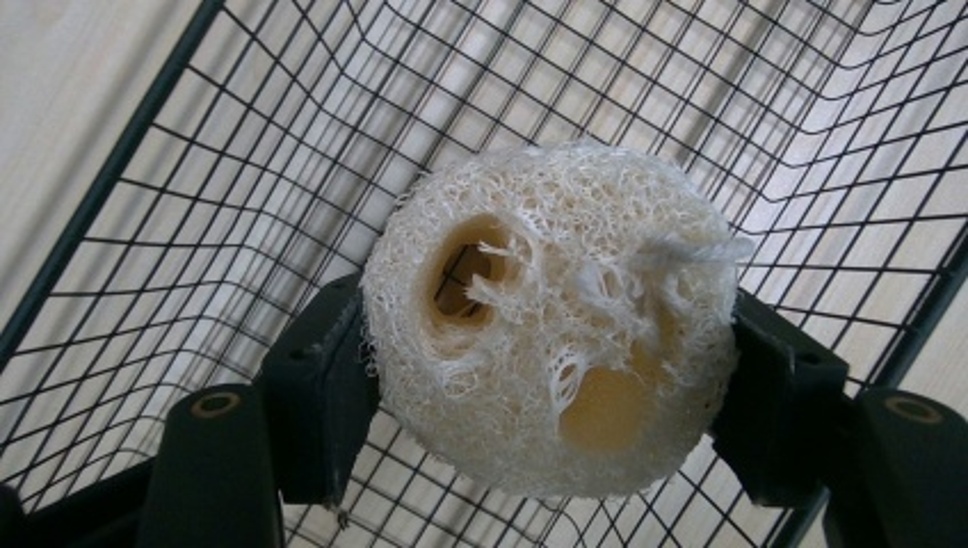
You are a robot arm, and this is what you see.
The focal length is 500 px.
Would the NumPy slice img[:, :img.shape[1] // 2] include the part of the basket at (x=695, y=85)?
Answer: no
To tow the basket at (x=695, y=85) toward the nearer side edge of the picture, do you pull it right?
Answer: yes
